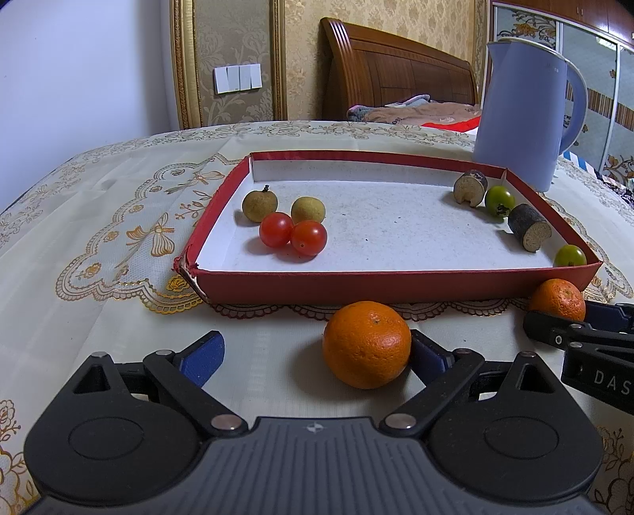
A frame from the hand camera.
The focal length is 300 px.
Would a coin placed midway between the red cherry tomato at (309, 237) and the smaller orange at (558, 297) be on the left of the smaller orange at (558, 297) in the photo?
Yes.

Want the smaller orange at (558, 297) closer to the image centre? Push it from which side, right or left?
Right.

